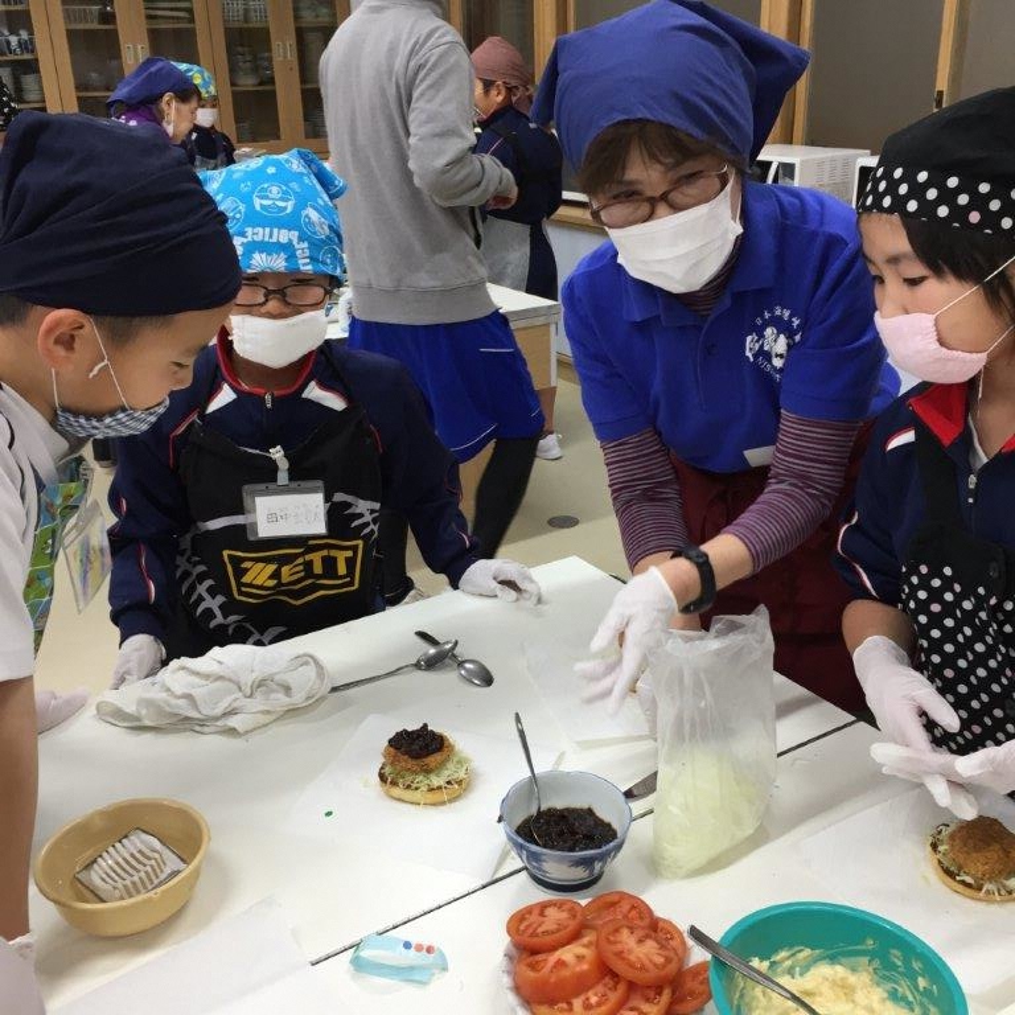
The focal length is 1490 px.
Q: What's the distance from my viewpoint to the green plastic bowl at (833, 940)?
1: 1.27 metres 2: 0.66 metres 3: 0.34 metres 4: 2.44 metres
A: 1
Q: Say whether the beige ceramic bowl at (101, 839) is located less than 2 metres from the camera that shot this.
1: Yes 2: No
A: 1
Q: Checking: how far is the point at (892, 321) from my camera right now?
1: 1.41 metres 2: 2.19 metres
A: 1
